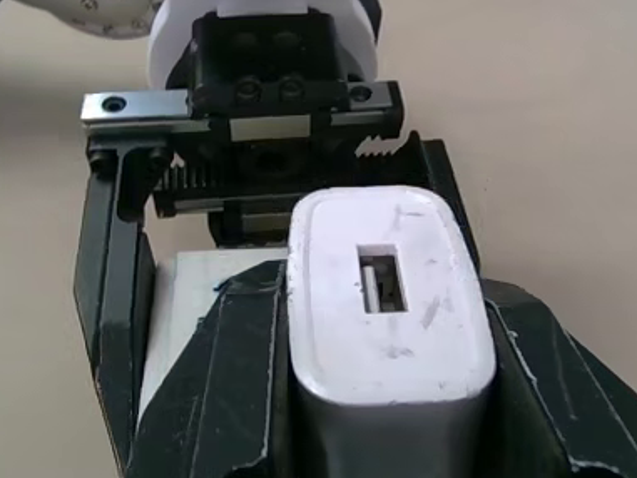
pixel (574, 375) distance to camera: 69 mm
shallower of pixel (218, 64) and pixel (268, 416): pixel (268, 416)
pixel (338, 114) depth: 151 mm
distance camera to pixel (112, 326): 128 mm
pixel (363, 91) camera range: 158 mm
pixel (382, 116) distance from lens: 152 mm
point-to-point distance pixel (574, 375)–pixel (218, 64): 114 mm
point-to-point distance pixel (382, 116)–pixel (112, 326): 75 mm
